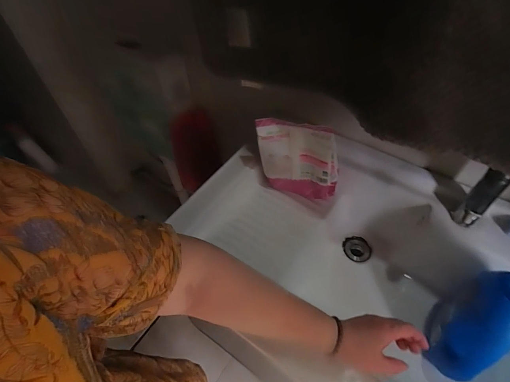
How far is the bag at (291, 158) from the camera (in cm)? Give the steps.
Edge pixels: (260, 159), (337, 159)
Physical size ≈ 16.9 cm
Size in pixels = 337 - 260 = 77 px
Focal length ≈ 300 px
Depth = focal length * physical size / size in pixels = 300 * 16.9 / 77 = 65.8 cm
